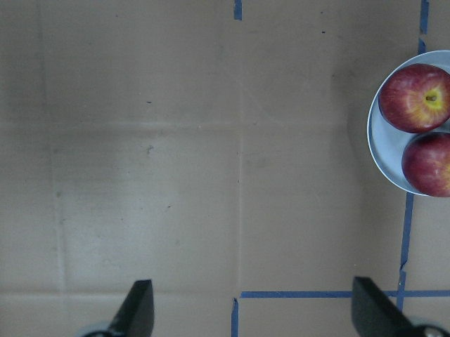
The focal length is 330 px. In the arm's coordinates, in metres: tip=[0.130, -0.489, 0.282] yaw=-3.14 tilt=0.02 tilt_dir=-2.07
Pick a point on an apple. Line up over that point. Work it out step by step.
Apple: at (415, 96)
Where the gripper would land: (234, 194)
Offset right in the image ~ 0.198 m
Offset up in the image ~ 0.116 m
Image right, in the arm's axes = (cos(yaw), sin(yaw)) = (cos(-3.14), sin(-3.14)) = (-1.000, -0.002)
Image up, in the arm's axes = (-sin(yaw), cos(yaw)) = (0.002, -1.000)
Move = offset right * image right + offset up * image up = 0.198 * (-1.000, -0.002) + 0.116 * (0.002, -1.000) = (-0.198, -0.116) m
Goal = tip + move = (0.130, -0.489) + (-0.198, -0.116) = (-0.068, -0.605) m
Length of the move = sqrt((-0.198)**2 + (-0.116)**2) = 0.229 m
Lined up before moving (within 0.02 m)? 0.229 >= 0.02, so no
